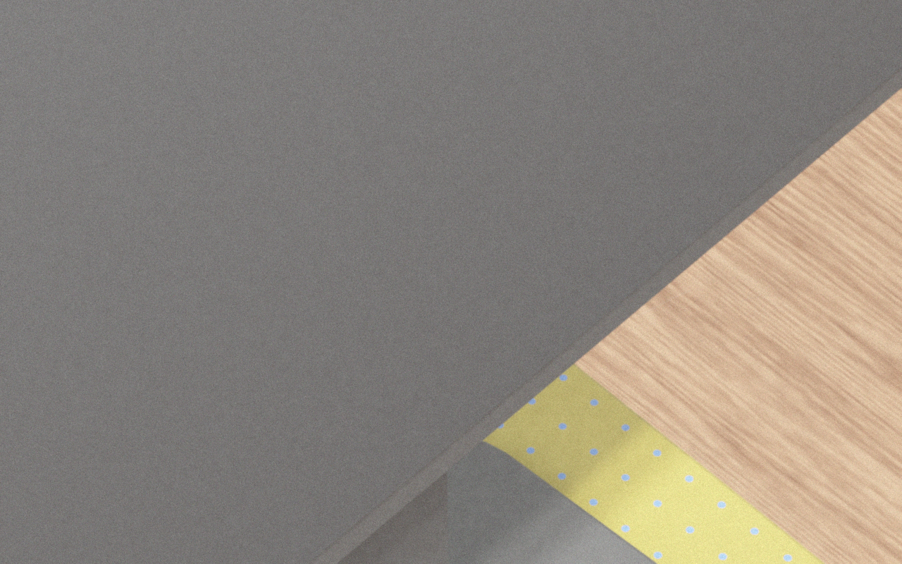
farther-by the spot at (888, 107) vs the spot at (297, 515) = 148.0 centimeters
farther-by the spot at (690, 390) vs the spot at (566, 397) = 107.0 centimeters
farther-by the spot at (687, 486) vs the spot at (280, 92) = 33.7 centimeters
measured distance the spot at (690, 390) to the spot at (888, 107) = 28.5 centimeters
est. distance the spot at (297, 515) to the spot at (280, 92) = 15.0 centimeters
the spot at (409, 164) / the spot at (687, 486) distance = 30.4 centimeters
